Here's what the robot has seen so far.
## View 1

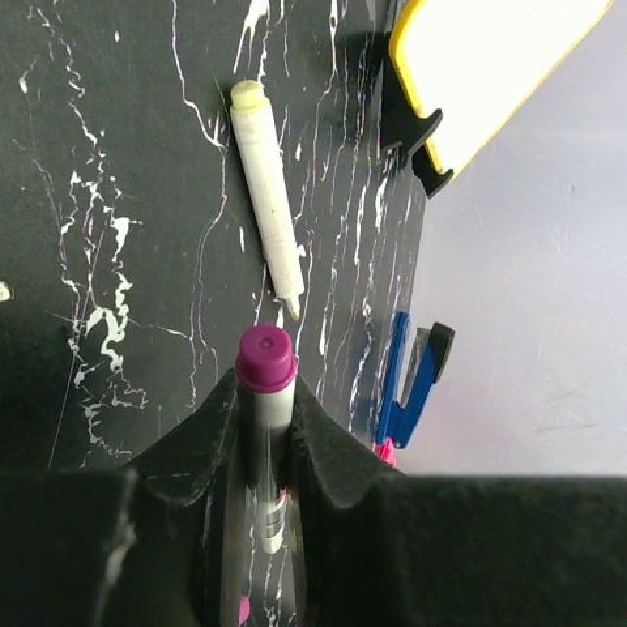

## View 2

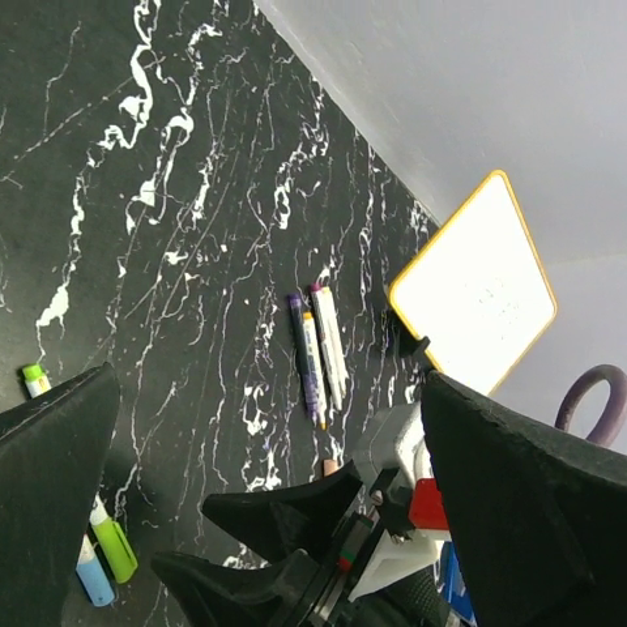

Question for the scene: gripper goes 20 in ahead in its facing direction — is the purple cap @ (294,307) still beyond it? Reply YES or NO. NO
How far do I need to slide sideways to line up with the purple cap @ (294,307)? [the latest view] 0.8 in right
